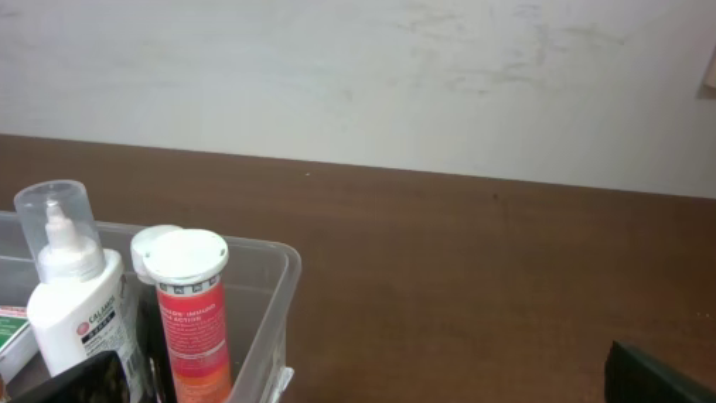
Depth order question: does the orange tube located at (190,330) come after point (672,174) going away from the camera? no
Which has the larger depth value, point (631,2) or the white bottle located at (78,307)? point (631,2)
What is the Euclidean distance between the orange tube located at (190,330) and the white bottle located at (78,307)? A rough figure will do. roughly 72 mm
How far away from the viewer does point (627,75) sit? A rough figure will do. roughly 545 mm
